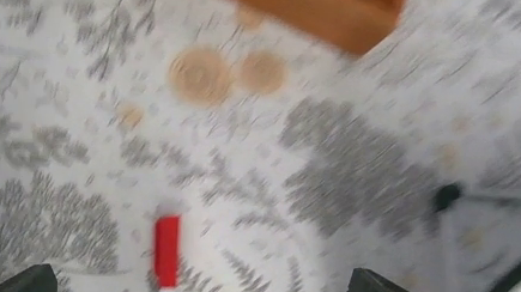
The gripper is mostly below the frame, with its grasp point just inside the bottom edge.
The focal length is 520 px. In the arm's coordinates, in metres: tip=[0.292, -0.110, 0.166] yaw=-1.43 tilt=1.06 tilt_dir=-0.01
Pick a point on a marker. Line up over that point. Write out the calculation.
Marker: pixel (165, 232)
Going straight down, the gripper lands at: (141, 290)
Error right in the image ~ 0.013 m
Error up in the image ~ 0.033 m
Image right, in the arm's axes = (cos(yaw), sin(yaw)) = (cos(-1.43), sin(-1.43)) = (0.140, -0.990)
Image up, in the arm's axes = (-sin(yaw), cos(yaw)) = (0.990, 0.140)
Move = error right * image right + error up * image up = 0.013 * (0.140, -0.990) + 0.033 * (0.990, 0.140) = (0.034, -0.008) m
Target = tip + move = (0.292, -0.110) + (0.034, -0.008) = (0.326, -0.118) m
Distance to move = sqrt(0.034**2 + (-0.008)**2) = 0.035 m
Lined up before the move (within 0.02 m)? 0.035 >= 0.02, so no
